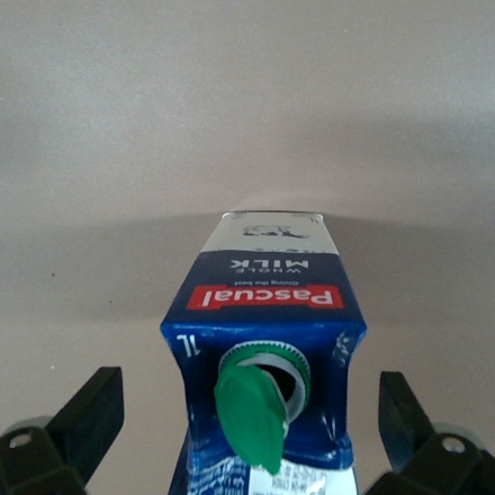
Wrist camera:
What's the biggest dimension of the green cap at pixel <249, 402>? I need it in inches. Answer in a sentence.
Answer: It's about 1.2 inches long.
